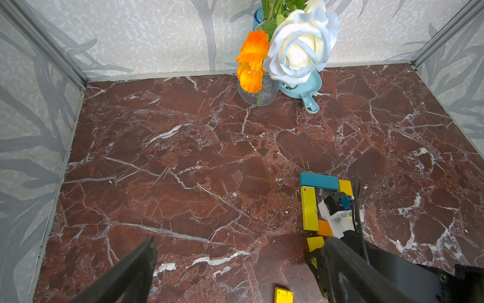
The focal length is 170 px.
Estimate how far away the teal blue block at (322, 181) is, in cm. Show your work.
Physical span ≈ 9.6 cm
Edge pixels: (300, 178), (338, 184)
Apparent span = √((338 - 300)² + (184 - 178)²) = 38 px
Depth = focal length × physical span / apparent span = 170 × 9.6 / 38 = 42.9 cm
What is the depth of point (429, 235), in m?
0.392
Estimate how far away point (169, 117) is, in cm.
45.9
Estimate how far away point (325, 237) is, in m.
0.362
